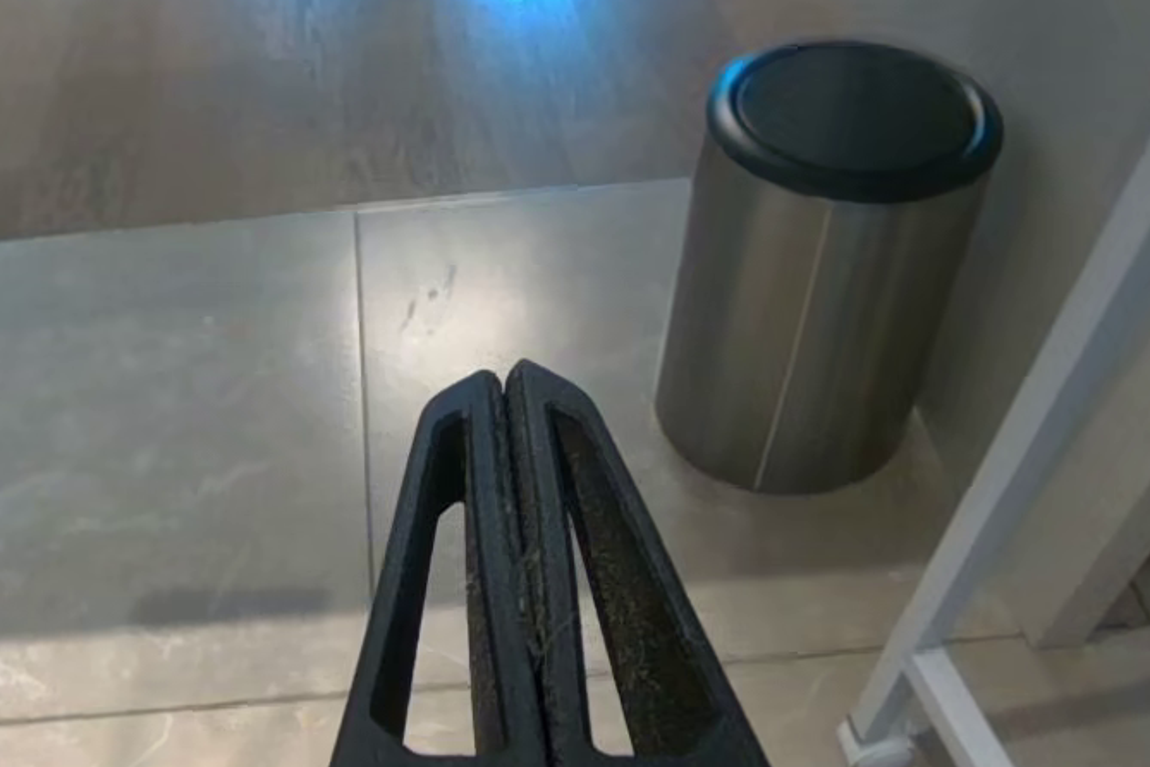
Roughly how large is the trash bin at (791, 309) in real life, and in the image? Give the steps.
Physical size ≈ 35.8 cm
Edges: (734, 481), (880, 46)
Size in pixels = √((880 - 734)² + (481 - 46)²) = 459 px
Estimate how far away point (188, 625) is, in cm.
88.7
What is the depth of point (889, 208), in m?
0.729
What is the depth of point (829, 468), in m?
0.917
